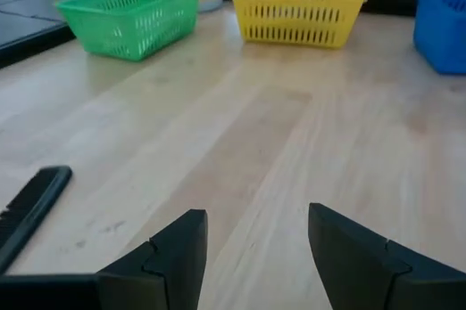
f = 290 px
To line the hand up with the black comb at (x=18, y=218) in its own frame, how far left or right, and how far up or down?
Left: 0.134 m and down: 0.032 m

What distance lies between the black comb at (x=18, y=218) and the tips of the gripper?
Approximately 0.146 m

